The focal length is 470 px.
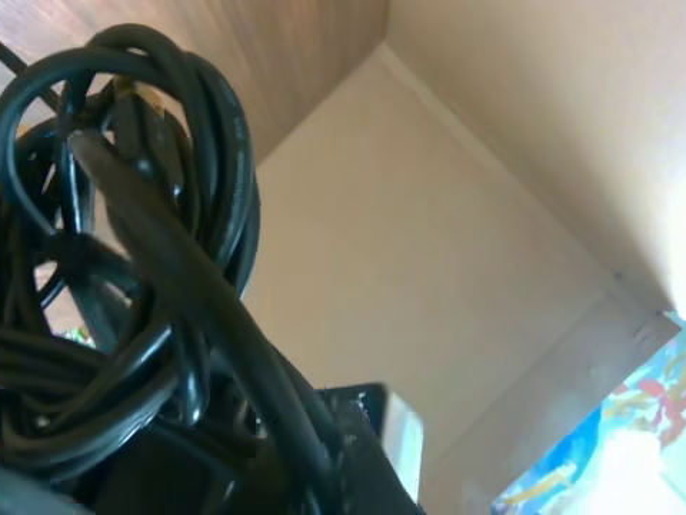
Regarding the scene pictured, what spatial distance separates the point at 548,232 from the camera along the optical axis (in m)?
0.875

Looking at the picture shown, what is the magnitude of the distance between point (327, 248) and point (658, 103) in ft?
1.839

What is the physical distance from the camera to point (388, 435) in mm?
144

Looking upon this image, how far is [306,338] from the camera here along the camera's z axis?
903mm

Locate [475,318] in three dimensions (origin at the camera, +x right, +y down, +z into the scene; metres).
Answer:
(0.250, 0.115, 0.888)

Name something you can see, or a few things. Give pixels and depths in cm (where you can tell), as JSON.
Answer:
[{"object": "pale wall", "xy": [439, 258], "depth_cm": 88.6}, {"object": "cables", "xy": [109, 258]}]

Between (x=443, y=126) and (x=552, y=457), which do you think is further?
(x=552, y=457)

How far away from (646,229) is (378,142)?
461mm

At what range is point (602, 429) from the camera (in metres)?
2.325

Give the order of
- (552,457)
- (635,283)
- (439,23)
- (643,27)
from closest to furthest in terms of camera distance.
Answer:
1. (643,27)
2. (439,23)
3. (635,283)
4. (552,457)

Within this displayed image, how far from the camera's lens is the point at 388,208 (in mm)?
887

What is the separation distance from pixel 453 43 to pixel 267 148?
36.5 centimetres

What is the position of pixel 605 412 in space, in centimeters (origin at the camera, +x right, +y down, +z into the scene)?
(129.8, 76.9, 232.5)

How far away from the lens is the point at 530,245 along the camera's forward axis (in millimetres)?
878

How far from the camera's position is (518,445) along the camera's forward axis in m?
0.893

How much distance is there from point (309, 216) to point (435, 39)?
14.76 inches

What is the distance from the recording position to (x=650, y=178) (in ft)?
1.916

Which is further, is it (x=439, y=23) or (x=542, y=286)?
(x=542, y=286)
